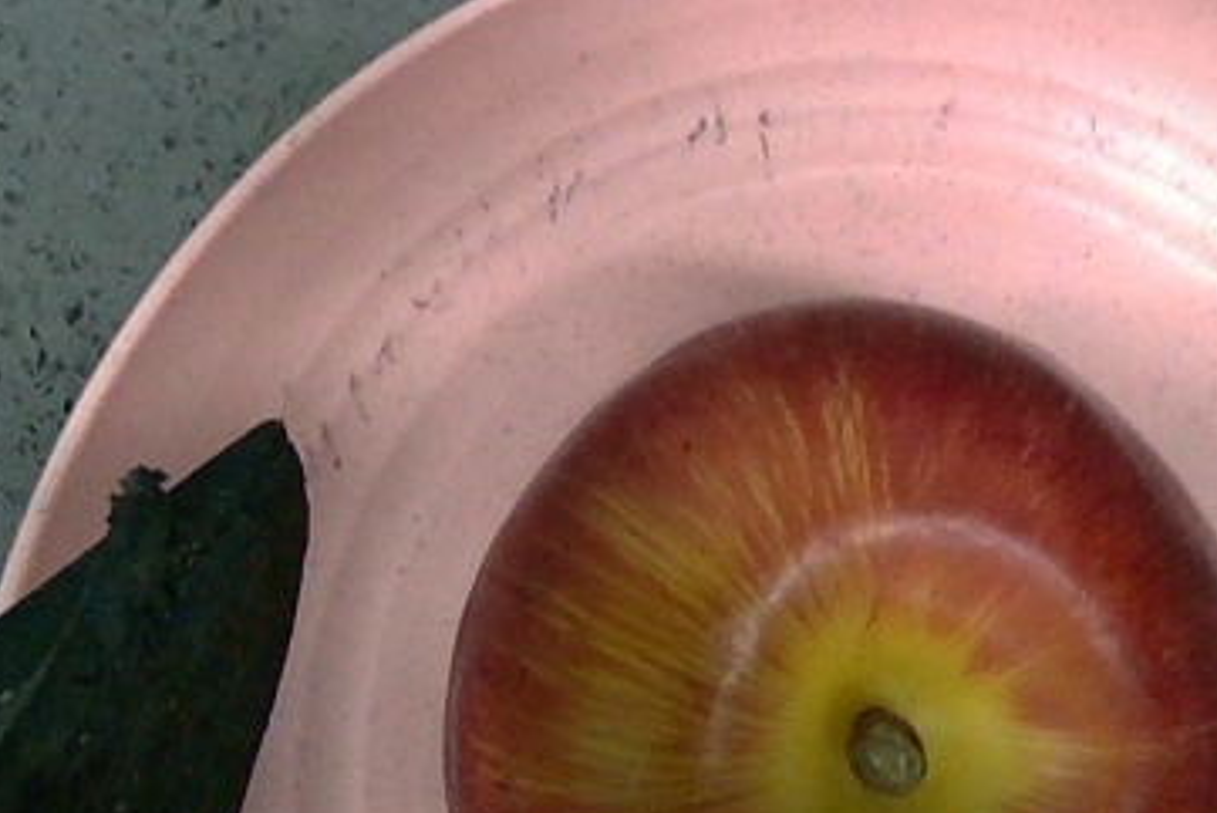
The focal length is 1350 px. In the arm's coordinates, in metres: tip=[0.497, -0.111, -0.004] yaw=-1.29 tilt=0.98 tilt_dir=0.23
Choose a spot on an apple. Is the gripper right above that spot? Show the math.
Apple: at (854, 686)
Where the gripper would land: (843, 510)
Error right in the image ~ 0.001 m
Error up in the image ~ -0.014 m
Image right, in the arm's axes = (cos(yaw), sin(yaw)) = (cos(-1.29), sin(-1.29)) = (0.277, -0.961)
Image up, in the arm's axes = (-sin(yaw), cos(yaw)) = (0.961, 0.277)
Move = error right * image right + error up * image up = 0.001 * (0.277, -0.961) + (-0.014) * (0.961, 0.277) = (-0.013, -0.005) m
Goal = tip + move = (0.497, -0.111) + (-0.013, -0.005) = (0.484, -0.116) m
Length of the move = sqrt((-0.013)**2 + (-0.005)**2) = 0.014 m
Lined up (within 0.02 m)? 0.014 < 0.02, so yes
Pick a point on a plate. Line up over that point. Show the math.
Plate: at (1063, 129)
Where the gripper would land: (843, 510)
Error right in the image ~ 0.045 m
Error up in the image ~ 0.072 m
Image right, in the arm's axes = (cos(yaw), sin(yaw)) = (cos(-1.29), sin(-1.29)) = (0.277, -0.961)
Image up, in the arm's axes = (-sin(yaw), cos(yaw)) = (0.961, 0.277)
Move = error right * image right + error up * image up = 0.045 * (0.277, -0.961) + 0.072 * (0.961, 0.277) = (0.082, -0.023) m
Goal = tip + move = (0.497, -0.111) + (0.082, -0.023) = (0.579, -0.134) m
Length of the move = sqrt(0.082**2 + (-0.023)**2) = 0.085 m
Lined up already (within 0.02 m)? 0.085 >= 0.02, so no
